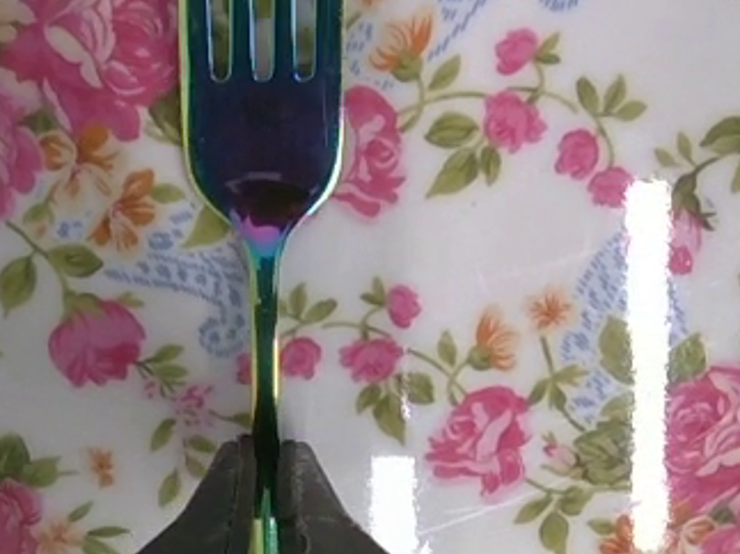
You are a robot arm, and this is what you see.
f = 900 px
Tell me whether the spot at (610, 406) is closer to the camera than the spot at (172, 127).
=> No
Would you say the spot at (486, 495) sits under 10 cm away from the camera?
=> No
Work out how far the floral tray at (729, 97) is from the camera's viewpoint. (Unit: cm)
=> 14.4
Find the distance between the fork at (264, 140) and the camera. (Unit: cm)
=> 13.2
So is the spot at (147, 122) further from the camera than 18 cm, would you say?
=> No
